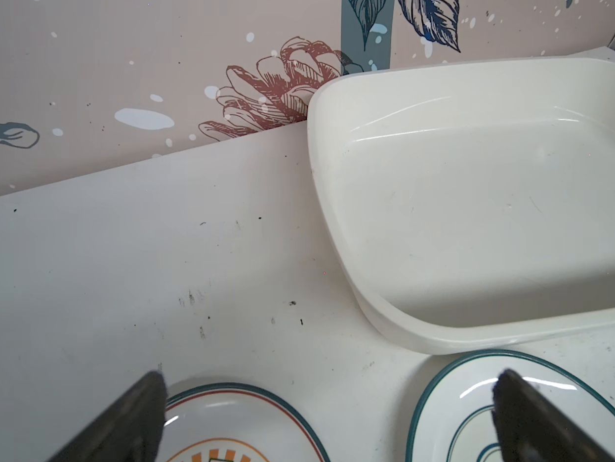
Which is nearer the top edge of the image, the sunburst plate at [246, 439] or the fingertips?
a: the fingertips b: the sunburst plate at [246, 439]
a
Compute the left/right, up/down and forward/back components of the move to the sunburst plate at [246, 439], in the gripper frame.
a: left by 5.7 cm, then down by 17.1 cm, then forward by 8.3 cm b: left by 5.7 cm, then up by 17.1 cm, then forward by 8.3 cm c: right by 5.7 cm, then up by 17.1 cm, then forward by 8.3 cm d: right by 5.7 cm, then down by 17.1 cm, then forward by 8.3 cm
a
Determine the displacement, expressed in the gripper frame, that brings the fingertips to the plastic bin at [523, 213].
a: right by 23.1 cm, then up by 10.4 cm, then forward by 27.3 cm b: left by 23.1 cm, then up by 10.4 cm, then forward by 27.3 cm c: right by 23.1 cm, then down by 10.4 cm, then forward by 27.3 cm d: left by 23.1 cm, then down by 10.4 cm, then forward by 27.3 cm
c
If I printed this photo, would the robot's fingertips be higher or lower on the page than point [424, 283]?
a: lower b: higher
a
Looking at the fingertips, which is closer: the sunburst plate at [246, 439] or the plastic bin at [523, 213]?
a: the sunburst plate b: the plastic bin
a
